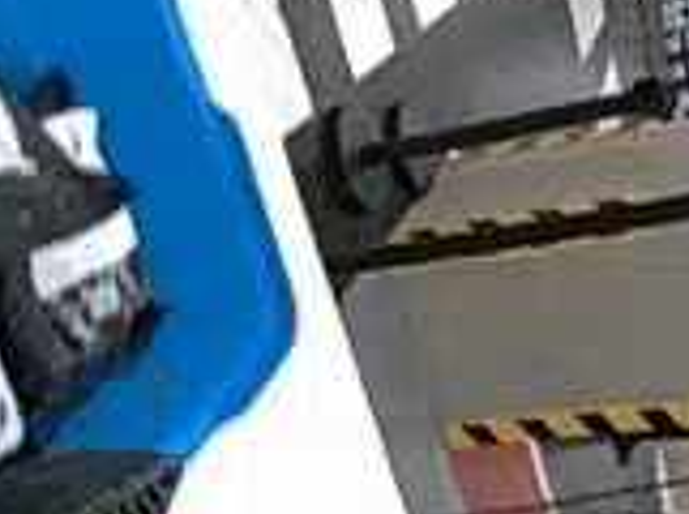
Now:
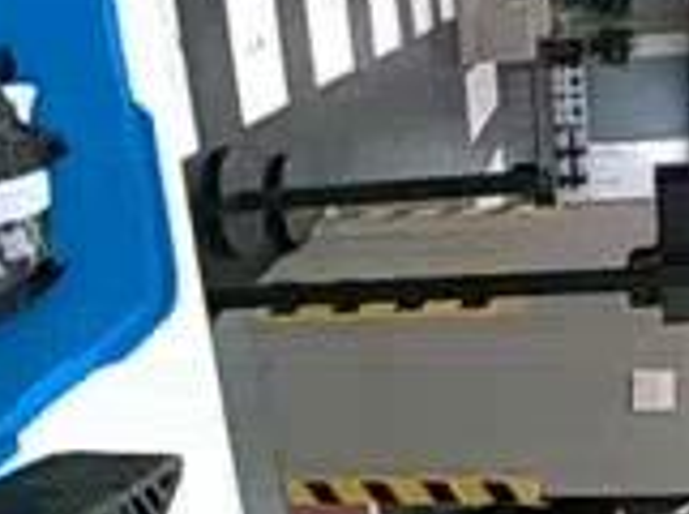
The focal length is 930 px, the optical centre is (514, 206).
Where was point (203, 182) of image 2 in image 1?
[322, 143]
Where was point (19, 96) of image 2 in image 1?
[72, 129]
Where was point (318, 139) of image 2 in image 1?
[430, 81]
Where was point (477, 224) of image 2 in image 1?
[603, 148]
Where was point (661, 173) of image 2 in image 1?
out of view
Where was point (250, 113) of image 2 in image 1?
[359, 66]
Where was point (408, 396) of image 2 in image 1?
[555, 332]
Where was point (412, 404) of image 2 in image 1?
[560, 340]
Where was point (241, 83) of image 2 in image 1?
[346, 38]
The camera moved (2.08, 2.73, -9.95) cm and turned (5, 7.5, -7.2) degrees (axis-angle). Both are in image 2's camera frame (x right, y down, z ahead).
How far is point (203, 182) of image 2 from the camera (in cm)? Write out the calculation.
In image 1: (322, 143)
Lens distortion: small
Corrected for the turn = (322, 143) rotated by (-5, -7.5, 7.2) degrees = (197, 191)
Parallax in y = 191 - 182 = 9 px, too small to triangulate
Depth ≈ 249.3 cm
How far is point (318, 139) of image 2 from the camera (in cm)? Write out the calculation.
In image 1: (430, 81)
Lens distortion: small
Corrected for the turn = (430, 81) rotated by (-5, -7.5, 7.2) degrees = (318, 144)
Parallax in y = 144 - 139 = 5 px, too small to triangulate
Depth ≈ 351.2 cm
